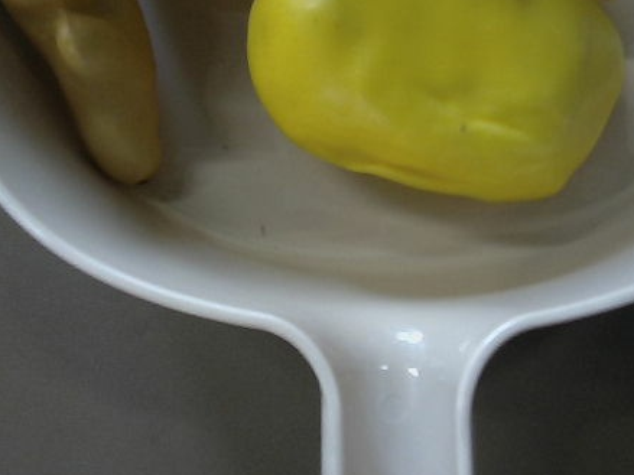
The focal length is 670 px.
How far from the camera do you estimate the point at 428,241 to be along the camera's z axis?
0.19 m

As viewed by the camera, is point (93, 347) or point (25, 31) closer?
point (25, 31)

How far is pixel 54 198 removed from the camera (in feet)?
0.52

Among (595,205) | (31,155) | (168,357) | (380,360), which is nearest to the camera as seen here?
(380,360)

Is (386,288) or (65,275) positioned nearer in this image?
(386,288)

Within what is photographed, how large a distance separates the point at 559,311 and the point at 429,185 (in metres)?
0.04

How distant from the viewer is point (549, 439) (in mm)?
200

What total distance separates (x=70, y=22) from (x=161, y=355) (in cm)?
10.2

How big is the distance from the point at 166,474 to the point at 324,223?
92 mm

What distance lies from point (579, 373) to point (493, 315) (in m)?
0.07

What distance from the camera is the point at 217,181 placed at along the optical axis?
196 millimetres

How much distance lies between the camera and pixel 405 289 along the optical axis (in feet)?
0.56

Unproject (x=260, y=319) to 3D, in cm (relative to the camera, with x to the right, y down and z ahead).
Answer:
(-1.2, 1.7, 14.2)

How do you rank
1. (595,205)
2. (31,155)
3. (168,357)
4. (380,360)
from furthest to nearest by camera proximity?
(168,357) > (595,205) > (31,155) > (380,360)

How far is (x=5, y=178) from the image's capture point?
152mm

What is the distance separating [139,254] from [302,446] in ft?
0.28

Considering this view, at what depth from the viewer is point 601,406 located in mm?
199

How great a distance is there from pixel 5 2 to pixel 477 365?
131mm

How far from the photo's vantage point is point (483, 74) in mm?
144

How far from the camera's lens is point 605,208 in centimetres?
18.6

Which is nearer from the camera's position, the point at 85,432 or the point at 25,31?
the point at 25,31

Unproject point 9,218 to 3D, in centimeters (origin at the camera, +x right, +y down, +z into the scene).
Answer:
(-9.5, -0.6, 21.1)

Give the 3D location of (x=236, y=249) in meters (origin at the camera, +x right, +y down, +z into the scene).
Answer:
(-0.023, 0.003, 0.190)
